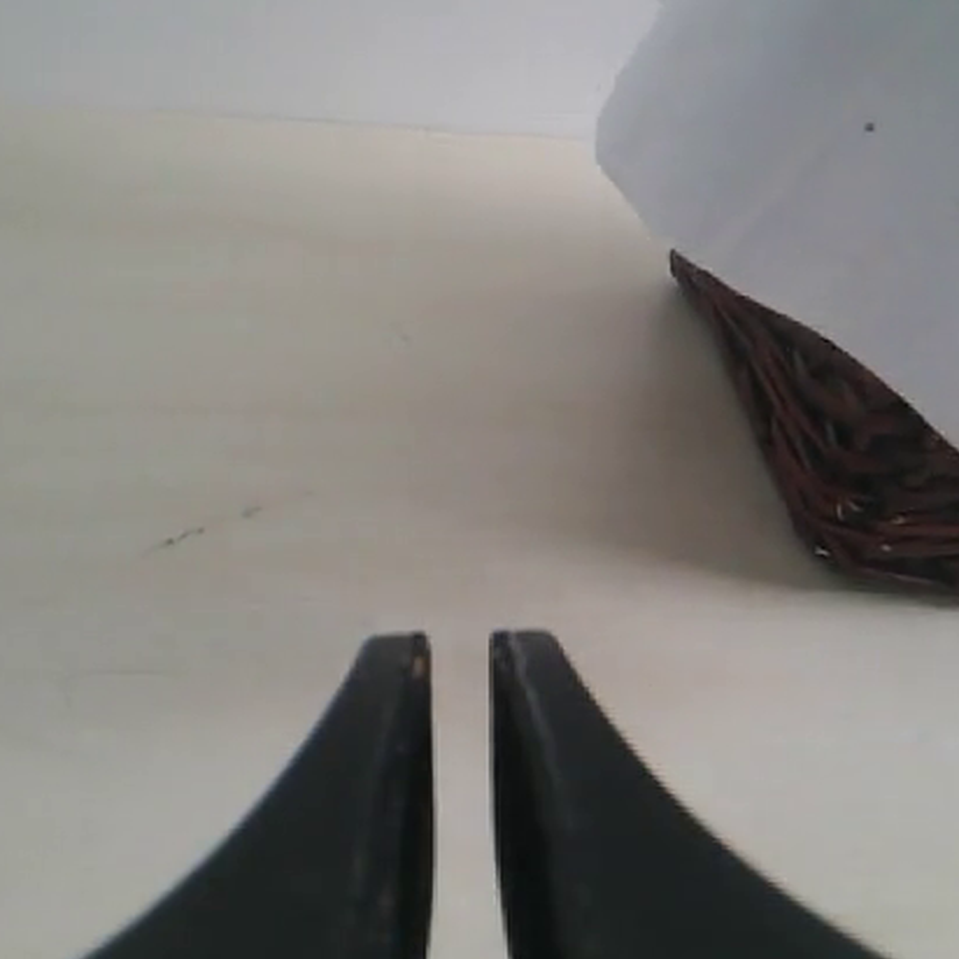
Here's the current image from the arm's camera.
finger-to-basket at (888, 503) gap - 30.0 cm.
